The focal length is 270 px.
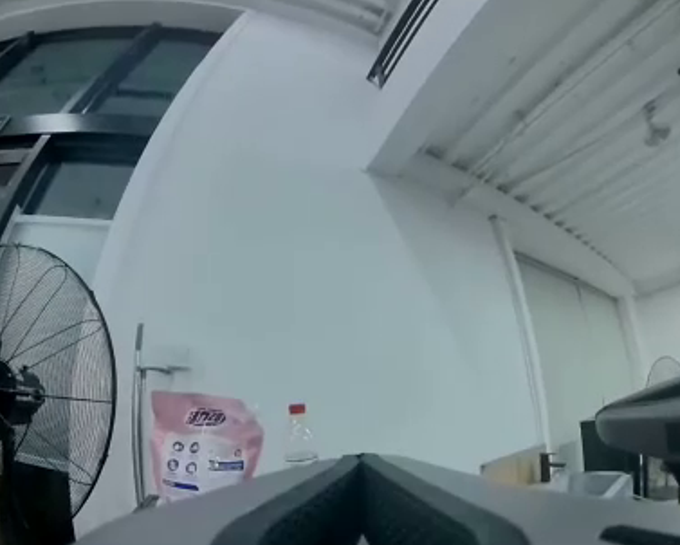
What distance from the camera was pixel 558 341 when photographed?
2.113 meters

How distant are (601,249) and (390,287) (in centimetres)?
361.7

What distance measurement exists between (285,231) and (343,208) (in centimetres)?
35.9

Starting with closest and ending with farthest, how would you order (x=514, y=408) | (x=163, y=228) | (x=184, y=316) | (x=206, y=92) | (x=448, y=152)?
(x=184, y=316)
(x=163, y=228)
(x=514, y=408)
(x=206, y=92)
(x=448, y=152)

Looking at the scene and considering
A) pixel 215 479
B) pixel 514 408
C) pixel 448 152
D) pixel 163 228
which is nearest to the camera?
pixel 215 479

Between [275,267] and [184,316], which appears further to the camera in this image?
[275,267]

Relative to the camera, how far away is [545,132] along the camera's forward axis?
1.522m

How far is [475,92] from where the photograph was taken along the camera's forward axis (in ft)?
4.495

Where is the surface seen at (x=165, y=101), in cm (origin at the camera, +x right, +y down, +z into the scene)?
(-141.4, -142.7, 189.1)

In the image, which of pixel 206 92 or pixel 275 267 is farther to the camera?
pixel 206 92

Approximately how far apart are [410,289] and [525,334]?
3.260ft

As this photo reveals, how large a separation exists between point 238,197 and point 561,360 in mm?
2913

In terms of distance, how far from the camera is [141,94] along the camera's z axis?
1.860 meters

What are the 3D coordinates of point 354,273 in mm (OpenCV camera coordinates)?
(67, 3, 1272)

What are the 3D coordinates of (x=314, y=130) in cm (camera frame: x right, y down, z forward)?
(-15.8, -87.5, 161.9)

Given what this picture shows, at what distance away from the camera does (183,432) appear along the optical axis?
0.410 metres

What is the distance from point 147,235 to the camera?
0.987 meters

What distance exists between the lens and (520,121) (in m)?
1.491

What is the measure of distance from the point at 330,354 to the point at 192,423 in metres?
0.684

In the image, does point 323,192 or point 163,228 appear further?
point 323,192

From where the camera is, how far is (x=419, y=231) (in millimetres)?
1584

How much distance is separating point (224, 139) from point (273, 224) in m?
0.585

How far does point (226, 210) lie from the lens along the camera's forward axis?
1.166 m
